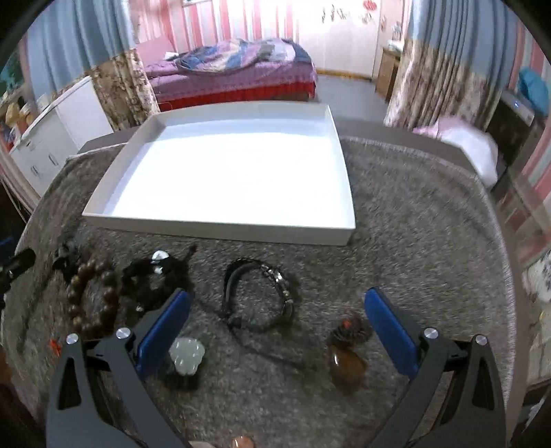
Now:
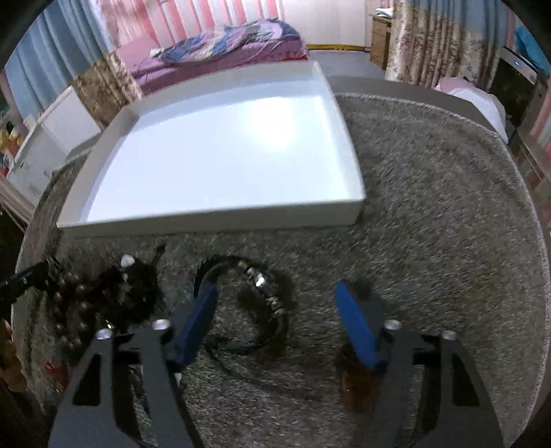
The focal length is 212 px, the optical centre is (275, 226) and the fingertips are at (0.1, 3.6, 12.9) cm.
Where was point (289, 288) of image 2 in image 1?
[296, 286]
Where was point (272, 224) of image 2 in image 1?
[286, 240]
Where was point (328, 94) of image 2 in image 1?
[335, 139]
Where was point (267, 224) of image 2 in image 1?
[282, 239]
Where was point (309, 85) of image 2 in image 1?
[319, 127]
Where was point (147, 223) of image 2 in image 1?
[179, 226]
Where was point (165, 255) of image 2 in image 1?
[196, 254]
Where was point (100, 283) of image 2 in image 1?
[131, 270]
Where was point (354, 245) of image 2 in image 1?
[344, 260]
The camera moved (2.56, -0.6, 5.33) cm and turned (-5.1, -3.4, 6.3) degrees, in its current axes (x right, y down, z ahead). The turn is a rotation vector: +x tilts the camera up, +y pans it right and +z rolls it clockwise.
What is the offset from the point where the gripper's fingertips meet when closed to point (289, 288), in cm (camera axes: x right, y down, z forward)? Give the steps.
In image 1: (296, 286)
Lens distortion: small
Corrected for the turn = (296, 286) rotated by (5.1, 3.4, -6.3) degrees = (314, 263)
Shift in x = 314 - 289 = 25 px
Pixels from centre = 314 - 275 = 39 px
Depth = (focal length * move right - pixels from centre * move ahead) / shift = (212 * 2.56 - 39 * 5.33) / 25 = (542.72 - 207.87) / 25 = 334.85 / 25 = 13.4 cm
Right of the camera = (x - centre x) * depth / focal length = (289 - 275) * 13.4 / 212 = 0.9 cm
Down from the camera = (y - centre y) * depth / focal length = (288 - 226) * 13.4 / 212 = 3.9 cm
From the fingertips = (right, down, depth) - fingertips = (0.9, 3.9, 13.4) - (0.1, 3.6, 12.9) = (0.8, 0.3, 0.5) cm
If I closed now, would that point be between the fingertips? yes
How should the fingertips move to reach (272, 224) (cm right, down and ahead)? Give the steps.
In image 1: (286, 240)
Lens distortion: small
Corrected for the turn = (286, 240) rotated by (5.1, 3.4, -6.3) degrees = (299, 219)
Shift in x = 299 - 272 = 27 px
Pixels from centre = 299 - 275 = 24 px
Depth = (focal length * move right - pixels from centre * move ahead) / shift = (212 * 2.56 - 24 * 5.33) / 27 = (542.72 - 127.92) / 27 = 414.8 / 27 = 15.4 cm
Right of the camera = (x - centre x) * depth / focal length = (272 - 275) * 15.4 / 212 = -0.2 cm
Down from the camera = (y - centre y) * depth / focal length = (224 - 226) * 15.4 / 212 = -0.1 cm
From the fingertips = (right, down, depth) - fingertips = (-0.2, -0.1, 15.4) - (0.1, 3.6, 12.9) = (-0.3, -3.7, 2.5) cm
If I closed now, would that point be between the fingertips? no
